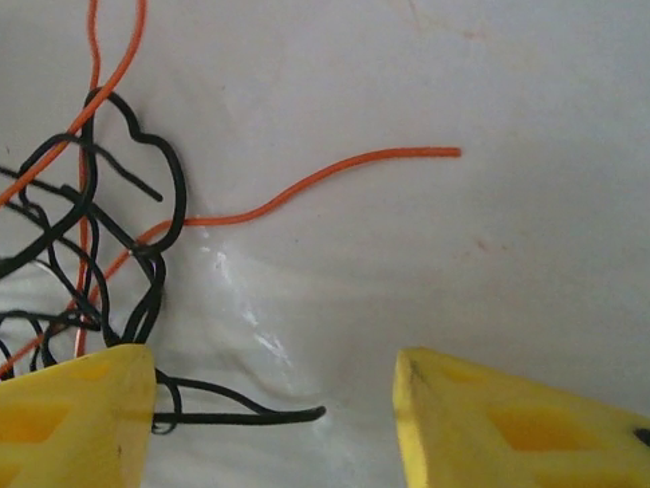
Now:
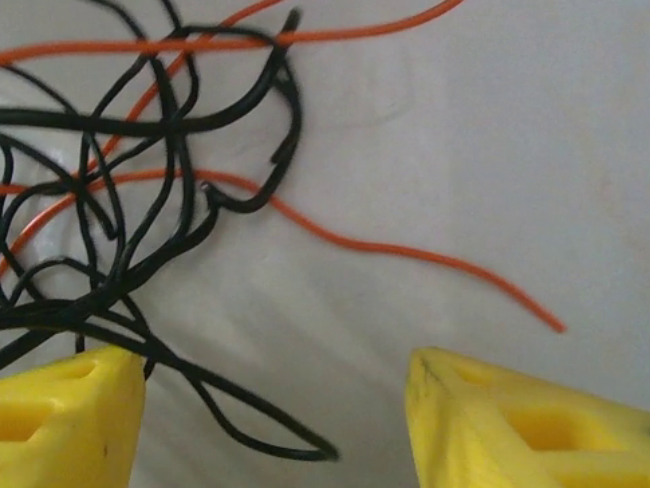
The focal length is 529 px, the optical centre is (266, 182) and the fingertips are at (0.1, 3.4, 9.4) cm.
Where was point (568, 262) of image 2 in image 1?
[425, 93]
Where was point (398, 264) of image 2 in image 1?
[305, 197]
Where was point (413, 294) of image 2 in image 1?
[331, 212]
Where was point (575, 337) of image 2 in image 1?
[472, 151]
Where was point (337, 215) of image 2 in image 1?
[242, 197]
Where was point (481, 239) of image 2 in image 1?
[349, 130]
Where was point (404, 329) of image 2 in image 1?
[343, 245]
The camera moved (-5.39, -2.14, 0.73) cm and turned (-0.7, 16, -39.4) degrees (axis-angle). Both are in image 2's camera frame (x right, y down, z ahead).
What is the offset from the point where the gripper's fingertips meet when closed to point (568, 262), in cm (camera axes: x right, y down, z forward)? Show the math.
Match in image 1: (425, 93)
Lens distortion: small
With the camera's turn undone = (425, 93) rotated by (0.7, -16, 39.4) degrees = (305, 159)
Shift in x = 305 − 568 = -263 px
Pixels from centre = 305 − 266 = 39 px
Depth = (focal length × move right − pixels from centre × move ahead) / shift = (529 × (-5.39) − 39 × 0.73) / (-263) = (-2851.31 − 28.47) / (-263) = -2879.78 / (-263) = 10.9 cm
Right of the camera = (x − centre x) × depth / focal length = (568 − 266) × 10.9 / 529 = 6.2 cm
Down from the camera = (y − centre y) × depth / focal length = (262 − 182) × 10.9 / 529 = 1.6 cm
From the fingertips = (right, down, depth) − fingertips = (6.2, 1.6, 10.9) − (0.1, 3.4, 9.4) = (6.1, -1.8, 1.5) cm
Would closing now pinch that exact spot? no
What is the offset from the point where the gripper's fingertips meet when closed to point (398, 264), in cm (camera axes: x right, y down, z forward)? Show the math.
Match in image 1: (305, 197)
Lens distortion: small
With the camera's turn undone = (305, 197) rotated by (0.7, -16, 39.4) degrees = (151, 163)
Shift in x = 151 − 398 = -247 px
Pixels from centre = 151 − 266 = -115 px
Depth = (focal length × move right − pixels from centre × move ahead) / shift = (529 × (-5.39) − (-115) × 0.73) / (-247) = (-2851.31 − (-83.95)) / (-247) = -2767.36 / (-247) = 11.2 cm
Right of the camera = (x − centre x) × depth / focal length = (398 − 266) × 11.2 / 529 = 2.8 cm
Down from the camera = (y − centre y) × depth / focal length = (264 − 182) × 11.2 / 529 = 1.7 cm
From the fingertips = (right, down, depth) − fingertips = (2.8, 1.7, 11.2) − (0.1, 3.4, 9.4) = (2.7, -1.7, 1.8) cm
Would closing now pinch that exact spot? no
